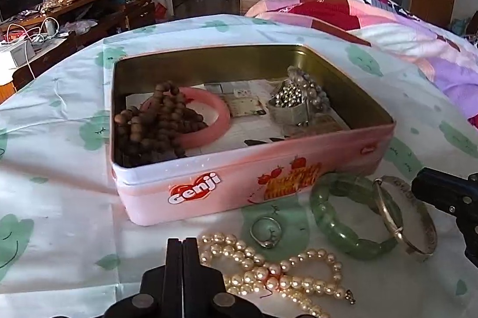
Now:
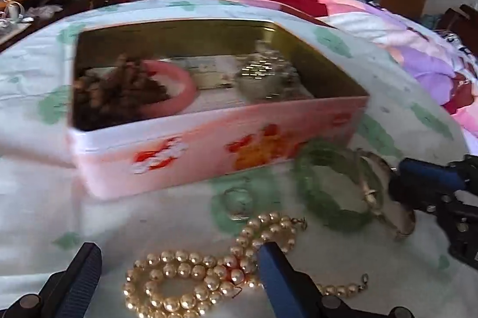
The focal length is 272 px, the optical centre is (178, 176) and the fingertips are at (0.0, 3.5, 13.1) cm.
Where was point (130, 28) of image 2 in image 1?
[167, 56]
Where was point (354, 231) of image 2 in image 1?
[374, 259]
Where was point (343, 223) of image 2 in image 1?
[363, 252]
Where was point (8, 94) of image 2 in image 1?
[49, 118]
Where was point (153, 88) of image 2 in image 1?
[190, 116]
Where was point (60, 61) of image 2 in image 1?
[98, 85]
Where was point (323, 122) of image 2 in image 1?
[350, 153]
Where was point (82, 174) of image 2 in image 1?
[123, 202]
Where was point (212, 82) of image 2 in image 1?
[246, 109]
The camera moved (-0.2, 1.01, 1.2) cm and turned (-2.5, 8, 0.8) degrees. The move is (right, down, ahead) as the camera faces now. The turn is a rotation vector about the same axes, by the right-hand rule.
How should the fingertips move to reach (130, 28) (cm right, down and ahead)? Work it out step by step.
Same point in image 1: (167, 56)
Lens distortion: too large to triangulate
Depth ≈ 21.1 cm
Right of the camera ≈ -4.1 cm
Down from the camera ≈ -13.1 cm
From the fingertips = (right, down, depth) - fingertips = (-4.1, -13.1, 21.1) - (0.0, 3.5, 13.1) = (-4.1, -16.6, 8.0) cm
Between the fingers? no
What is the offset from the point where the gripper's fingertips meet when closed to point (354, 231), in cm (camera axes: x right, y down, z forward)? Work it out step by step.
Same point in image 1: (374, 259)
Lens distortion: too large to triangulate
Depth ≈ 13.1 cm
Right of the camera ≈ 10.2 cm
Down from the camera ≈ 3.2 cm
From the fingertips = (right, down, depth) - fingertips = (10.2, 3.2, 13.1) - (0.0, 3.5, 13.1) = (10.2, -0.3, 0.0) cm
Between the fingers? no
